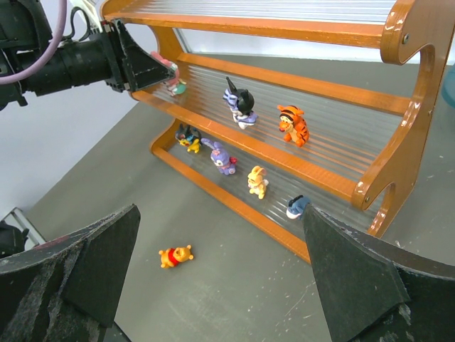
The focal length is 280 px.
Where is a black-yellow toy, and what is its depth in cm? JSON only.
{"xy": [188, 135], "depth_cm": 56.5}
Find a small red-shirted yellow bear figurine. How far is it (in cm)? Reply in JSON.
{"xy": [173, 256], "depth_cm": 45.5}
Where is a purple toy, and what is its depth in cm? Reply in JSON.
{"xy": [220, 157], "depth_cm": 49.4}
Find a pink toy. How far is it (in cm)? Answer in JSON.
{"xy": [175, 85], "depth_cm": 49.2}
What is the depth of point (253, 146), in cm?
34.8
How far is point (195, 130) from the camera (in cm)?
59.0
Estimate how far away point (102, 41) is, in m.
0.379
